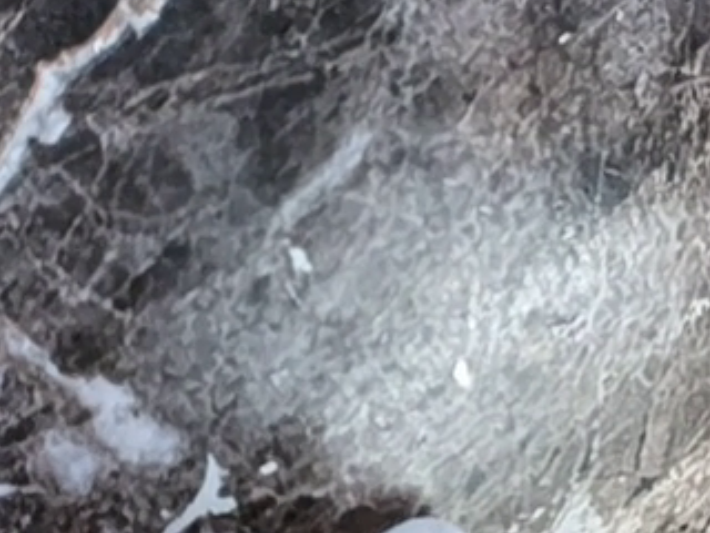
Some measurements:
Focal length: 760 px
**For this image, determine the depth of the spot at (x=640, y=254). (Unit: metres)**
About 0.115 m.

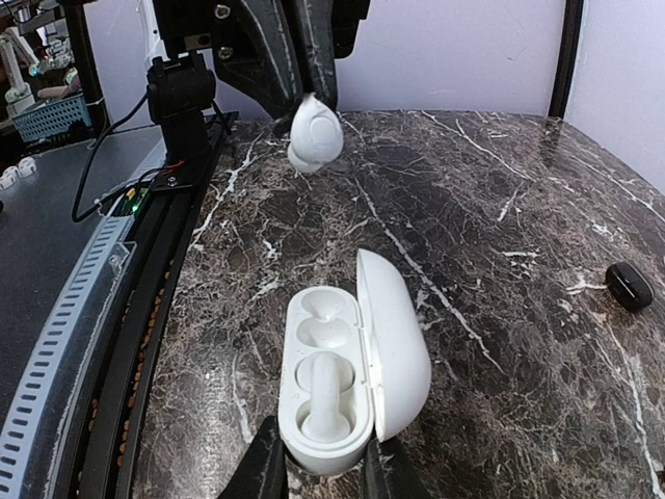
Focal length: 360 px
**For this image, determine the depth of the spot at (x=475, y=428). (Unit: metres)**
About 0.186 m.

